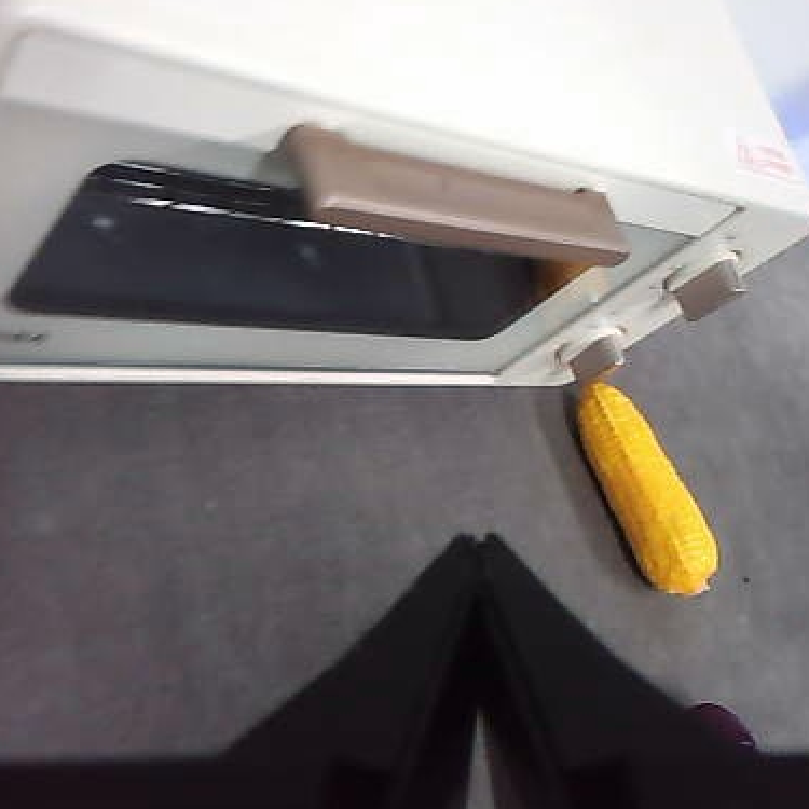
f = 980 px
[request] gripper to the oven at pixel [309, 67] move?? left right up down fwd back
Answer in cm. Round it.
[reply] left by 5 / up by 5 / forward by 17
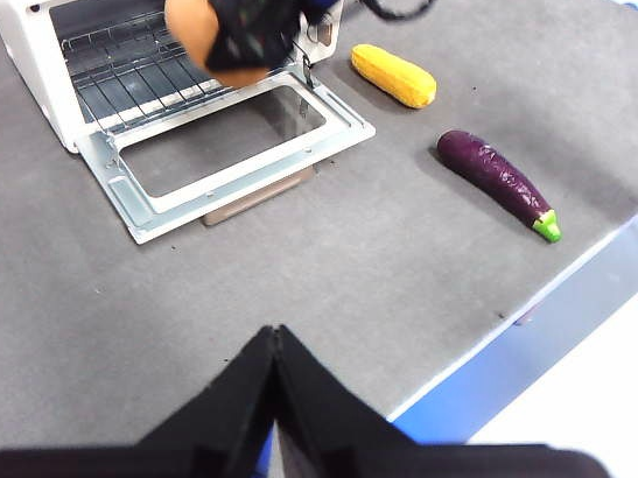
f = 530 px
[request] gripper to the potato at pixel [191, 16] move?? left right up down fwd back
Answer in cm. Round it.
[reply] left by 7 / up by 9 / forward by 35
